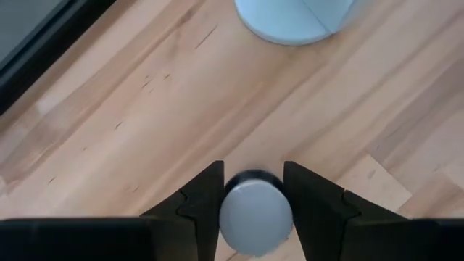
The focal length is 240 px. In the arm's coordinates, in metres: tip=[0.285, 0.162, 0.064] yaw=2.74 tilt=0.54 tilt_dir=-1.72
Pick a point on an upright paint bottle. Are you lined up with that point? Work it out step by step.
Upright paint bottle: pixel (255, 216)
Where the gripper would land: (255, 173)
Offset right in the picture ≈ 0.001 m
Offset up in the picture ≈ -0.016 m
Picture right, in the arm's axes = (cos(yaw), sin(yaw)) = (cos(2.74), sin(2.74)) = (-0.920, 0.391)
Picture up, in the arm's axes = (-sin(yaw), cos(yaw)) = (-0.391, -0.920)
Move = offset right × picture right + offset up × picture up = 0.001 × (-0.920, 0.391) + (-0.016) × (-0.391, -0.920) = (0.005, 0.015) m
New position = tip + move = (0.285, 0.162) + (0.005, 0.015) = (0.290, 0.177) m
Length of the move = √(0.005² + 0.015²) = 0.016 m
Lined up (within 0.02 m)? 0.016 < 0.02, so yes
